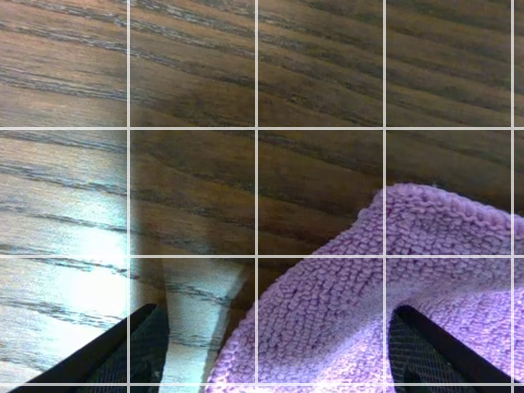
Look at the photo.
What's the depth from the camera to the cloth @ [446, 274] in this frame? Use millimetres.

Roughly 91 mm from the viewpoint.

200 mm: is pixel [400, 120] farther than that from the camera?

No

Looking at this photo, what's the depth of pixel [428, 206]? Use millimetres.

85 mm.

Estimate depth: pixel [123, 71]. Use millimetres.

It's 81 mm away.

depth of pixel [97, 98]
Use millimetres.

I'd estimate 83 mm.

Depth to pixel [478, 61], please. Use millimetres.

Somewhere near 84 mm.

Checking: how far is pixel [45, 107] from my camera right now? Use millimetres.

It's about 83 mm away.

